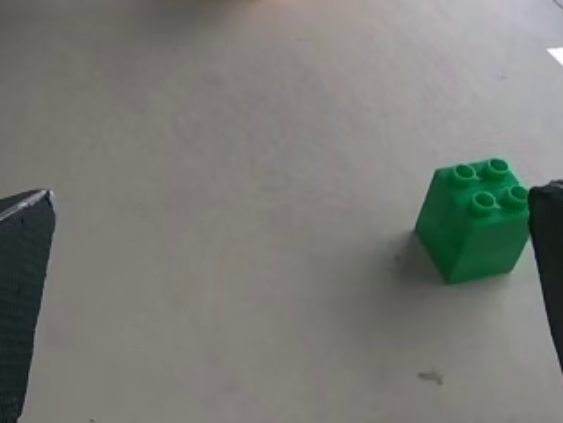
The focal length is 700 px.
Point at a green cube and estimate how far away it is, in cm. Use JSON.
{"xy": [473, 217], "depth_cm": 25.9}
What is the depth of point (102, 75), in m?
0.360
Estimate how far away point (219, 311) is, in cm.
26.5
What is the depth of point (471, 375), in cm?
25.1
